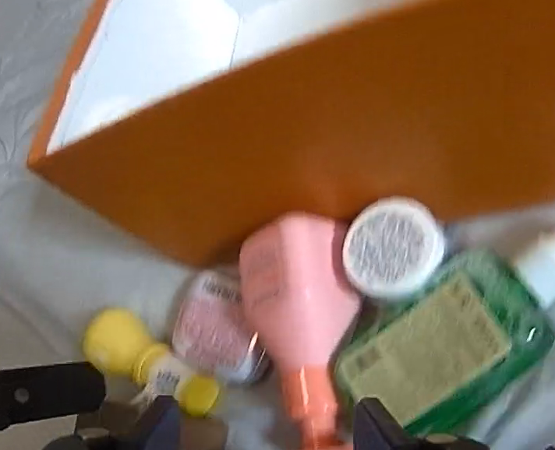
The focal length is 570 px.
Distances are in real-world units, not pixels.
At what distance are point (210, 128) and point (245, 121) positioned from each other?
0.048ft

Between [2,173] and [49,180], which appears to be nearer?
[49,180]

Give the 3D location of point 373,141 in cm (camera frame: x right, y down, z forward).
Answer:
(3.4, -3.0, 20.3)

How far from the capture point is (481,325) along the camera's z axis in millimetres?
197

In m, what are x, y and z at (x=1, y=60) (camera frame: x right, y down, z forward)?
(-0.403, -0.249, 0.772)

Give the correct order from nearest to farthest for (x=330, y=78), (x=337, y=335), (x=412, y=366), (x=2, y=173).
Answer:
(x=330, y=78) → (x=412, y=366) → (x=337, y=335) → (x=2, y=173)

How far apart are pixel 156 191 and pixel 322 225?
73 mm

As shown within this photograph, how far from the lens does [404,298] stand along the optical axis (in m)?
0.222

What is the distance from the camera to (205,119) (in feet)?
0.667

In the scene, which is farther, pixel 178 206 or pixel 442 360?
pixel 178 206

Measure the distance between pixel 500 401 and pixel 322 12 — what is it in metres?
0.272

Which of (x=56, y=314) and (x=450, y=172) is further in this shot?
(x=56, y=314)

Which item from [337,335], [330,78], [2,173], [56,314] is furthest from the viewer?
[2,173]

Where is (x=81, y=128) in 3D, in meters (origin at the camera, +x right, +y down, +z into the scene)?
(-0.094, -0.048, 0.270)

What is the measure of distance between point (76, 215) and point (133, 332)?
161mm

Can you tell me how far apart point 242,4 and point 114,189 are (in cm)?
21.4

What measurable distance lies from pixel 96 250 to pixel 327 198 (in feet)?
0.705

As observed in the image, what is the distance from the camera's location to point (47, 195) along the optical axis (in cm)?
47.6

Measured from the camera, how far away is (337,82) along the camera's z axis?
17.9cm

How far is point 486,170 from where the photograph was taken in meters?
0.210

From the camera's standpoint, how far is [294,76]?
0.589 ft

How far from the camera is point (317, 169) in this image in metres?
0.222

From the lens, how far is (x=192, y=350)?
288 millimetres
